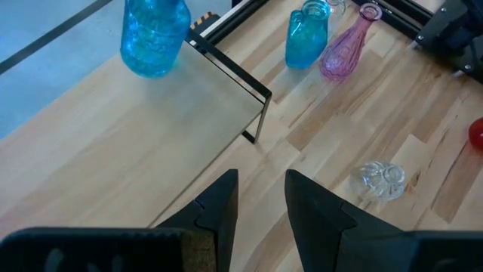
**Question:** In a horizontally mirrored copy of this shot, the pink vase at pixel column 339, row 60 sits on which side of the blue vase at pixel column 156, row 18, left or right?
A. left
B. right
**Answer:** A

**Question:** From the camera's view, to catch the blue vase at pixel column 156, row 18 before it topples sideways into the pink vase at pixel column 339, row 60, put the support on its right or left side?
A. left
B. right
**Answer:** B

